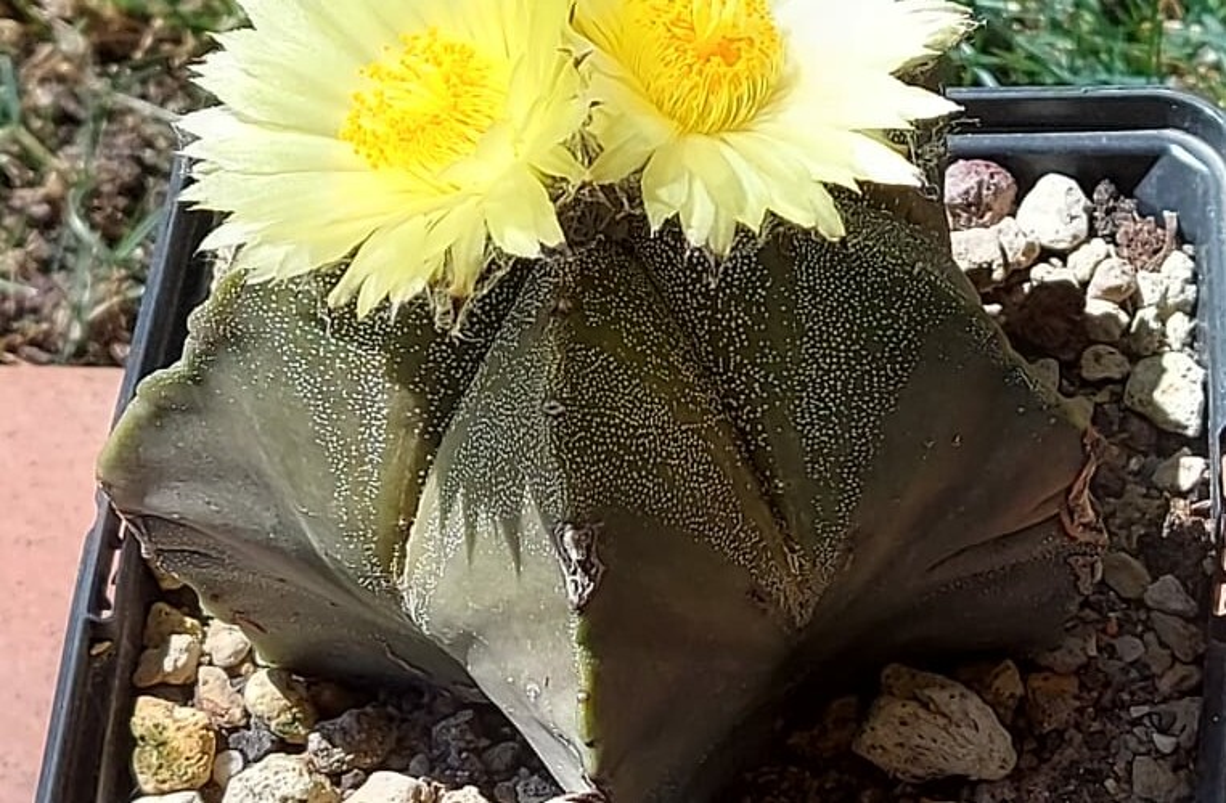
<question>I'm wondering how far the white pebble near (1168, 392) is from the pale yellow petal near (521, 216). [cm] Tell me briefly.</question>
<answer>Approximately 13.4cm.</answer>
<question>Depth comparison between the yellow flower center near (425, 105) and the grey pebble near (352, 739): which is farther? Tell me briefly.</question>
<answer>The grey pebble is the more distant one.</answer>
<question>Am I right that the white pebble near (1168, 392) is closer to the camera than the cactus near (622, 484), or not? Write 1 for yes and 0 for no.</question>
<answer>0</answer>
